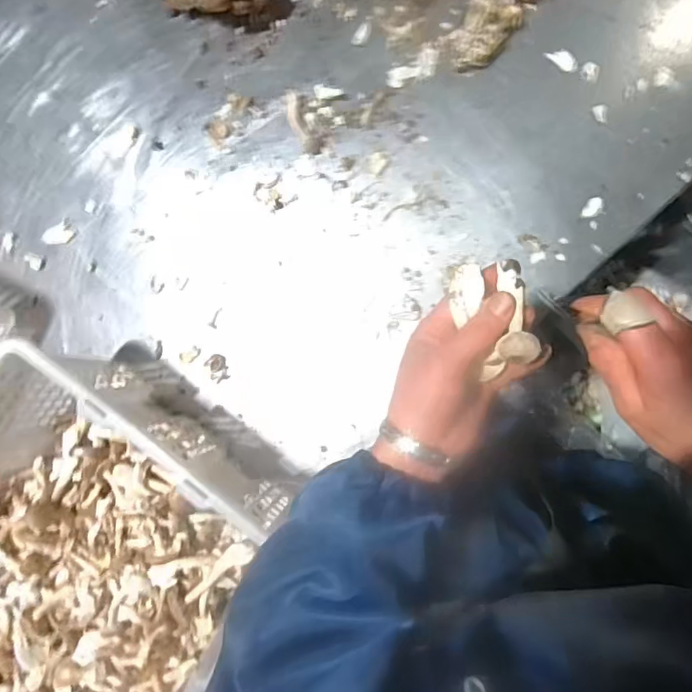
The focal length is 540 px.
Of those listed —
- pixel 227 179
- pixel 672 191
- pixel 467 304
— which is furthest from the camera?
pixel 227 179

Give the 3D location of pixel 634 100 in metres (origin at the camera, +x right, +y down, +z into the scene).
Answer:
(0.333, -0.284, 0.590)

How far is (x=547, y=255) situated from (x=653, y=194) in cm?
13.6

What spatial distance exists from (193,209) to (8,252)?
0.259 meters

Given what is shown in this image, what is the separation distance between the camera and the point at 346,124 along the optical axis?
64.5 centimetres

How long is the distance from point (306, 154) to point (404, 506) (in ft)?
1.525

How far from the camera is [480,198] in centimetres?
61.8

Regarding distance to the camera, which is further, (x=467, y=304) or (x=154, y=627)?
(x=154, y=627)

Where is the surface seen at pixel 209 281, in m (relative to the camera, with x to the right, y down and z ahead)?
(-0.168, -0.081, 0.675)

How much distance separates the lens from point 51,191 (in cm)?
71.4

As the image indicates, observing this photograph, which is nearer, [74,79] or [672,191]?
[672,191]

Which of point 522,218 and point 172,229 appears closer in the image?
point 522,218

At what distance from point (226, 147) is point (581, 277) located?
1.501 feet

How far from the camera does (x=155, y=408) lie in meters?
0.685

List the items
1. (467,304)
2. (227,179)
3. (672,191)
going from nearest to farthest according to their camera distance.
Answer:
(467,304) < (672,191) < (227,179)

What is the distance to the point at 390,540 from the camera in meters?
0.332

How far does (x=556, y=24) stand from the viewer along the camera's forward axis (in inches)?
23.86

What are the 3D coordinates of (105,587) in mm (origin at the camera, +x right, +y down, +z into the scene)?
(-268, 269, 635)

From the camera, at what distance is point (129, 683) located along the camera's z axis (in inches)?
24.88

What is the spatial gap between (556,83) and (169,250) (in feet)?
1.677

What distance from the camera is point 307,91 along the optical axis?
645 mm

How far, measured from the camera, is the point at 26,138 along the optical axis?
0.720m

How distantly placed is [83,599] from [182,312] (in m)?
0.340
